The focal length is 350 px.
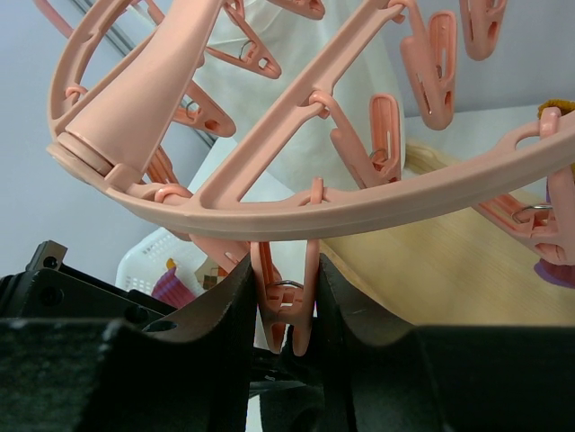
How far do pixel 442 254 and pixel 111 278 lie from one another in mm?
747

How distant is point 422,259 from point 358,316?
45.2 centimetres

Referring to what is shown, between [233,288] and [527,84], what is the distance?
640mm

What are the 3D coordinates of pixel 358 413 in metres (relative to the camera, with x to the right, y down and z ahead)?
(0.013, 0.036, 0.065)

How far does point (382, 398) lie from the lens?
0.052m

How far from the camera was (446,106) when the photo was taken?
0.191 m

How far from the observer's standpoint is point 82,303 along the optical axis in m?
0.149

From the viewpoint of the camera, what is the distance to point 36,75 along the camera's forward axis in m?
0.696

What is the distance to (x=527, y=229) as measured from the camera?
13.8 cm

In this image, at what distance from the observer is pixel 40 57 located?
2.301ft

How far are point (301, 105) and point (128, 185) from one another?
73 millimetres

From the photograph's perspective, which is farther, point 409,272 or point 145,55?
point 409,272

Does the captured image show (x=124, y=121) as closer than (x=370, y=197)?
No

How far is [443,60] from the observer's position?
187 millimetres

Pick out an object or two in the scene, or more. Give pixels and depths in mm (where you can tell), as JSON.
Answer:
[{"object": "round pink hanger", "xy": [359, 211]}, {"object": "pink clip", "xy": [286, 310], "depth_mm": 132}]

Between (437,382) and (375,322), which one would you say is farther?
(375,322)

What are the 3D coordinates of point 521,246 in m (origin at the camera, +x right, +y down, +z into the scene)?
(0.294, 0.035, 0.445)

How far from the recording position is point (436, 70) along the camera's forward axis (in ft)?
0.591
